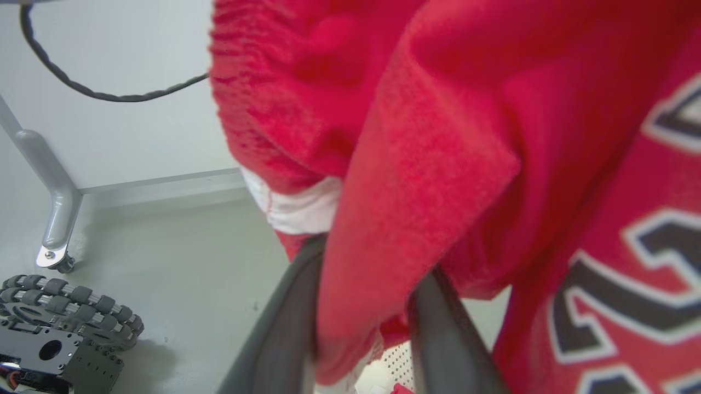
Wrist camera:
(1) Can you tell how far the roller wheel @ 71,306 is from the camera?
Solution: It's roughly 0.338m from the lens.
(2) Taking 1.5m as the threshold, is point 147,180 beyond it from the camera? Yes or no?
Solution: no
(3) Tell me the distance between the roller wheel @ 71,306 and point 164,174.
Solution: I get 0.443m.
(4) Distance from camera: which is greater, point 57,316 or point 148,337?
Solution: Probably point 148,337.
